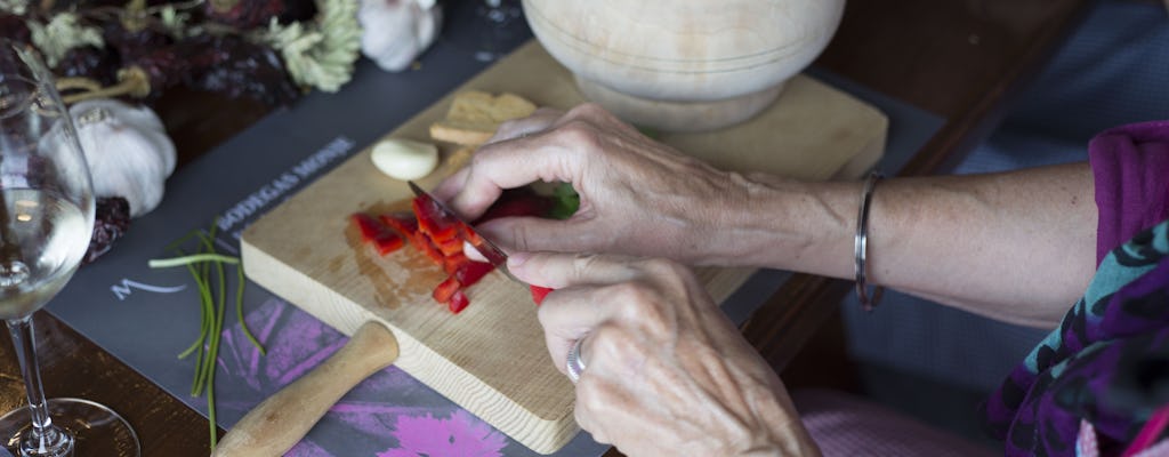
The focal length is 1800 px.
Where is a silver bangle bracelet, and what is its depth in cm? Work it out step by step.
Position in the image: (864, 243)
Opposite edges: (863, 307), (869, 173)
Apparent size = √((869 - 863)² + (307 - 173)²) = 134 px
True size ≈ 6.5 cm
Distance = focal length · true size / apparent size = 1800 · 6.5 / 134 = 87.3 cm
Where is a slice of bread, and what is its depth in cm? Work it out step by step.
Position in the image: (478, 117)
Opposite edges: (430, 134), (531, 102)
Apparent size = √((531 - 430)² + (134 - 102)²) = 106 px
True size ≈ 5.5 cm
Distance = focal length · true size / apparent size = 1800 · 5.5 / 106 = 93.4 cm
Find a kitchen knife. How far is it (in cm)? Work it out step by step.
Position in the image: (475, 239)
Opposite edges: (405, 182), (542, 297)
Apparent size = √((542 - 405)² + (297 - 182)²) = 179 px
True size ≈ 8.4 cm
Distance = focal length · true size / apparent size = 1800 · 8.4 / 179 = 84.5 cm
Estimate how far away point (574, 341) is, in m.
0.768
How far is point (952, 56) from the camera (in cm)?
106.9
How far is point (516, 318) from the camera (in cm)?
83.4
